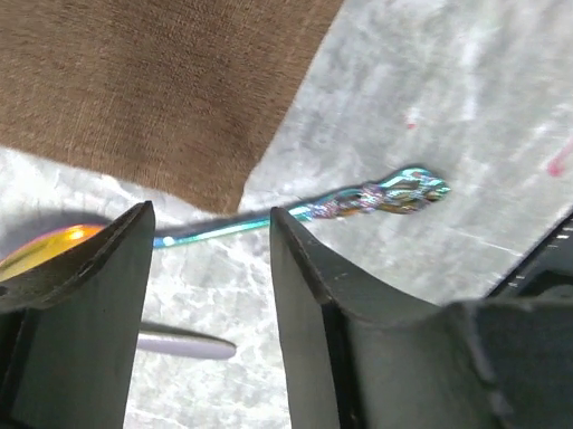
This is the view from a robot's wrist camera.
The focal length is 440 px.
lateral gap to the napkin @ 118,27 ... 1.2 inches to the left
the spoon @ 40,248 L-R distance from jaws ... 2.6 inches to the left
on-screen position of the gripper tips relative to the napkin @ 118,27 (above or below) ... below
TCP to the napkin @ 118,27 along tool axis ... 1.6 inches
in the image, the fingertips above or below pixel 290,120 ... below
